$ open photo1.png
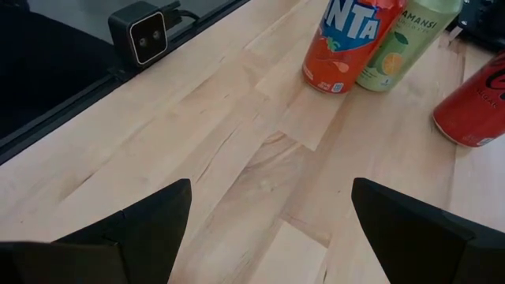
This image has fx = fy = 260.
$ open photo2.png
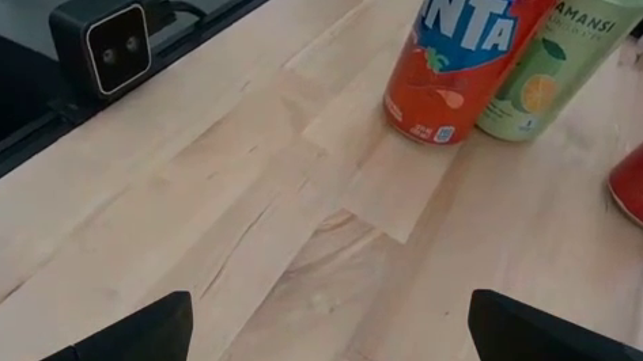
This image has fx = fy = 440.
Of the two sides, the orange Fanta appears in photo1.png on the right.
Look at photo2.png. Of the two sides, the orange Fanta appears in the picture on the right.
